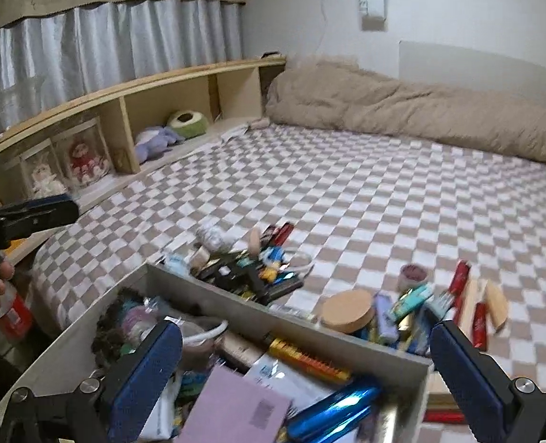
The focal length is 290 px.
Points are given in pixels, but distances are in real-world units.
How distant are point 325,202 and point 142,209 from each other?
442 mm

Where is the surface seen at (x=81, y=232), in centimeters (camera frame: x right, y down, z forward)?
(-47.1, 2.0, 60.6)

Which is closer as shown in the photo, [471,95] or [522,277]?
[522,277]

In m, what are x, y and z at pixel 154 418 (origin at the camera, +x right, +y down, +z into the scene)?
(-0.099, 0.153, 0.180)

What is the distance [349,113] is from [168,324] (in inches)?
45.90

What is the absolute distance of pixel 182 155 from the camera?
0.964m

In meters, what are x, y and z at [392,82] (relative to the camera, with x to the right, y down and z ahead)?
(0.492, -0.604, 1.081)

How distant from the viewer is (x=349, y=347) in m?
0.200

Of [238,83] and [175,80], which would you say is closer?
[175,80]

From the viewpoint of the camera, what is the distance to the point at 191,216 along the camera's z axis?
0.640 metres

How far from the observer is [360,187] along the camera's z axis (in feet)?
2.312

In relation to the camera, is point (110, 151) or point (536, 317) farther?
point (110, 151)

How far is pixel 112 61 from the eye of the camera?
89.5cm

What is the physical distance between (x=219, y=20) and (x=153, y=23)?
0.411 m

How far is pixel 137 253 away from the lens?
52.2 centimetres

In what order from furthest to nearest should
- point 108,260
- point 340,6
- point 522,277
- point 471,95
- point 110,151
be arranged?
point 340,6 → point 471,95 → point 110,151 → point 108,260 → point 522,277

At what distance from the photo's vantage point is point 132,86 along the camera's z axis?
731 mm

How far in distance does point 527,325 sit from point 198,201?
704 millimetres

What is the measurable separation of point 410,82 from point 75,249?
1324mm

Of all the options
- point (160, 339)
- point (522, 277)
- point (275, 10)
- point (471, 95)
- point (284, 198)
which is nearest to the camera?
point (160, 339)

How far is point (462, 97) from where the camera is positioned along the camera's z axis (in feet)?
3.064

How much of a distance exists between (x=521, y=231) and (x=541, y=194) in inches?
11.01

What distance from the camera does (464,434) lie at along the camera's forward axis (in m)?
0.182
